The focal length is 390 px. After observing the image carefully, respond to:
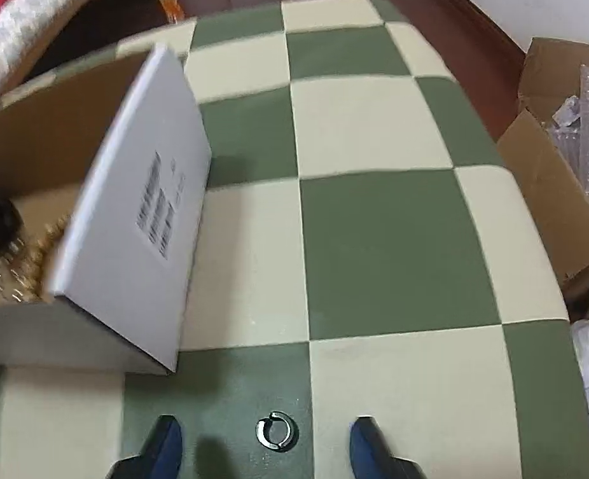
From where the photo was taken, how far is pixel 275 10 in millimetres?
307

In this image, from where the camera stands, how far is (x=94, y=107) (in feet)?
0.562

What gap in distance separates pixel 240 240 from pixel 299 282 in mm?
35

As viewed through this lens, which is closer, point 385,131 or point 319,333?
point 319,333

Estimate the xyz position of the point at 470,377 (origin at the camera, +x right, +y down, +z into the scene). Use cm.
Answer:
(6.5, 4.7, 12.7)

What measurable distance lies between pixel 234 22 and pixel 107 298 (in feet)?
0.956

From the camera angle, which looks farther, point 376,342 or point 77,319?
point 376,342

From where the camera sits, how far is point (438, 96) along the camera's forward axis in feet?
0.702

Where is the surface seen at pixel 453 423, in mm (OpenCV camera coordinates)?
(58, 61, 118)

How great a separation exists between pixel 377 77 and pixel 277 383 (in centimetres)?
19.0

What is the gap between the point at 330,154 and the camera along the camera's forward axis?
0.194 metres

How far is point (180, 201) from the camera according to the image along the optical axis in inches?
6.19

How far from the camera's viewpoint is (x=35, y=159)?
0.192m

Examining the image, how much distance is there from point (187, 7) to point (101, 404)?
70.48 inches

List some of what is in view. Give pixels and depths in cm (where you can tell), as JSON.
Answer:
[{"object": "open brown carton", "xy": [580, 173]}, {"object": "box", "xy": [141, 224], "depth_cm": 12.3}]

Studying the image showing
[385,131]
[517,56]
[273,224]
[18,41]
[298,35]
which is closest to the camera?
[273,224]

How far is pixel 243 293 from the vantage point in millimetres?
157

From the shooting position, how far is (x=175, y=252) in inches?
5.88
